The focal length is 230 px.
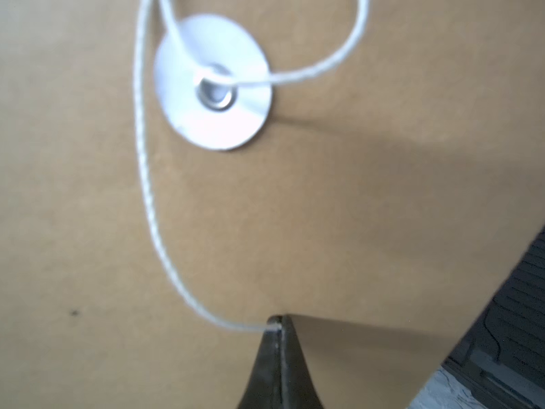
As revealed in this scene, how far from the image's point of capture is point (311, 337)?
3.88 inches

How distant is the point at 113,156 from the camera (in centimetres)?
6.7

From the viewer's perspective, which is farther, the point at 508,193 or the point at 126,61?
the point at 508,193

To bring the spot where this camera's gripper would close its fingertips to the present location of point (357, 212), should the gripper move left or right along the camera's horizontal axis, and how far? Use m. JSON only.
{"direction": "right", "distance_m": 0.024}

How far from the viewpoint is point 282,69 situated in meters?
0.065

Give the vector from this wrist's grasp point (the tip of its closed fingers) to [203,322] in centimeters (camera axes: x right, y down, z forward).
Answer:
(-3.3, -0.3, 0.2)

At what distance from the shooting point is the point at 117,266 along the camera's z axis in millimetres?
81

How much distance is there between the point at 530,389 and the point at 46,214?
0.402 meters

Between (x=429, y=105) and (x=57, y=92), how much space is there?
4.22 inches

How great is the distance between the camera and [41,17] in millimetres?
57

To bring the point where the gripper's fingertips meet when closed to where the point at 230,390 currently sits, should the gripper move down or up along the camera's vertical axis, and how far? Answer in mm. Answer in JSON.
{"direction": "down", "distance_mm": 34}

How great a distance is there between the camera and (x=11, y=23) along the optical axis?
0.057 metres

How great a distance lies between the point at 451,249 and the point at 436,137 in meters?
0.045

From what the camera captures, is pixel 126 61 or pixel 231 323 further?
pixel 231 323

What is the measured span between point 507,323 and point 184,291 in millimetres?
380

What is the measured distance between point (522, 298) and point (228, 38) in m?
0.430

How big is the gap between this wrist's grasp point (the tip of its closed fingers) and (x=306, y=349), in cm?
1.4

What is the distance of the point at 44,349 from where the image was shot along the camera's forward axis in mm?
92

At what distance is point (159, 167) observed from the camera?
0.067 meters

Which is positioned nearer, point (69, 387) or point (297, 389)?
point (297, 389)

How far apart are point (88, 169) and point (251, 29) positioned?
60 millimetres

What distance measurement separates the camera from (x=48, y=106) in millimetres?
63

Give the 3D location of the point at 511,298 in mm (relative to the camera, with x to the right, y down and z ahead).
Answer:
(310, 114, 286)

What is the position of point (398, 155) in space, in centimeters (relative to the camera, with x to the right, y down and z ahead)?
(4.0, -1.5, 7.1)

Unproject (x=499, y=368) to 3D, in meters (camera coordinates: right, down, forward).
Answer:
(0.247, 0.166, 0.241)
